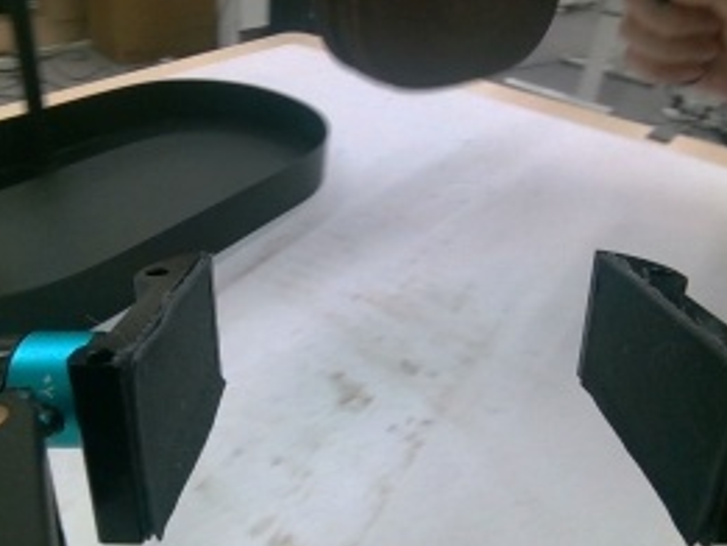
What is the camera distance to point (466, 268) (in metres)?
0.328

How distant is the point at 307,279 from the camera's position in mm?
303

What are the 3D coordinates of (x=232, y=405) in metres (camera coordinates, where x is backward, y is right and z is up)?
(-0.230, -0.050, -0.051)

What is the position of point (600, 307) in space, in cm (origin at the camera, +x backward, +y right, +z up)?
(-10.9, 4.2, -0.6)

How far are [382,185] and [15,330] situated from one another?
9.38 inches

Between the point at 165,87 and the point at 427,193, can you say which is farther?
the point at 165,87

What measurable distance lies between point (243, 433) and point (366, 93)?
1.320 ft

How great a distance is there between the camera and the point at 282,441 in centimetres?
21.9

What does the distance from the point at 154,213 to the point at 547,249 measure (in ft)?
0.741

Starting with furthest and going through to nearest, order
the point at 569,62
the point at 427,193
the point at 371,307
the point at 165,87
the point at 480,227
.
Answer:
the point at 569,62
the point at 165,87
the point at 427,193
the point at 480,227
the point at 371,307

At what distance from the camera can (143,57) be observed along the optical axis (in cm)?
244.8

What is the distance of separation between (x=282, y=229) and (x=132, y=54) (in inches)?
94.91

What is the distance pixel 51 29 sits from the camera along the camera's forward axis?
2.463m

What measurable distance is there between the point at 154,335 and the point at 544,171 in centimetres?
41.2

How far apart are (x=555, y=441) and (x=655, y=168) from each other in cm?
32.7

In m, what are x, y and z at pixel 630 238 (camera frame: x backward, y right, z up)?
(-0.381, 0.166, 0.022)

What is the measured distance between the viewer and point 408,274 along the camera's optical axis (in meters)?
0.317

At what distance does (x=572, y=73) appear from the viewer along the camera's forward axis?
3.002m

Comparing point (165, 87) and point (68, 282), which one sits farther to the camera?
point (165, 87)

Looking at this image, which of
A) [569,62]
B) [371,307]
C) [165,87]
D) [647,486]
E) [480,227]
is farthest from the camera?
[569,62]

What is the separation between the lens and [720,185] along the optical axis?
46.8cm

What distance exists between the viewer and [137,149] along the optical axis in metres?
0.402

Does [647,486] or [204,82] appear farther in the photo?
[204,82]
